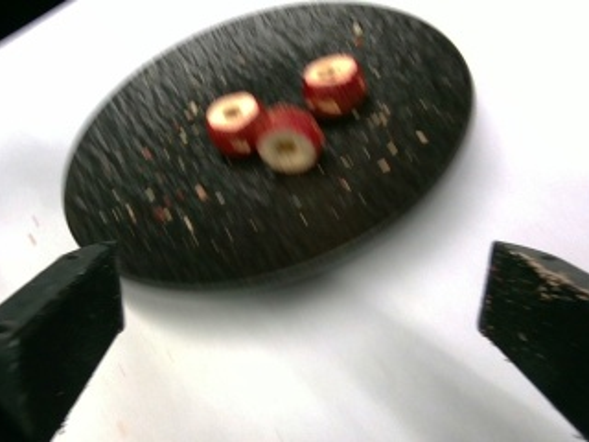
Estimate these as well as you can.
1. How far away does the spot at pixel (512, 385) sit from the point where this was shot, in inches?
5.0
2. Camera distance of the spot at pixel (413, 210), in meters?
0.174
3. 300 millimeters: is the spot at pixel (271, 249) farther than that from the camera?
Nope
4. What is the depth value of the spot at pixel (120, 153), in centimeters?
22.1
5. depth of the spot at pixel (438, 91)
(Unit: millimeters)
182
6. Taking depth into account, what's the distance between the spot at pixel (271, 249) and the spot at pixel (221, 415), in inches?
2.5
